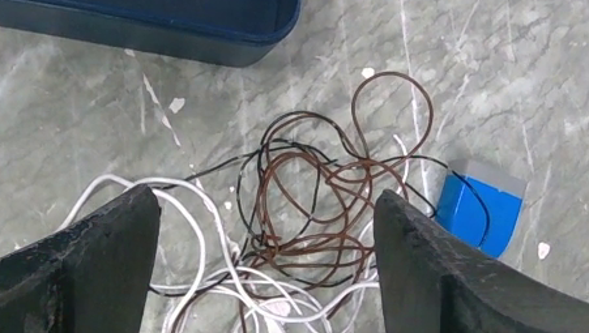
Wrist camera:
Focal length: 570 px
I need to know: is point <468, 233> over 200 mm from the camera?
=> Yes
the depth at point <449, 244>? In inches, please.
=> 4.1 in
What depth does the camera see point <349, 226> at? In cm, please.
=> 31.8 cm
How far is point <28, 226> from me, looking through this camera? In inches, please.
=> 10.9 in
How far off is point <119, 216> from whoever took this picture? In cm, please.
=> 11.7 cm
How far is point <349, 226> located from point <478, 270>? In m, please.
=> 0.228 m
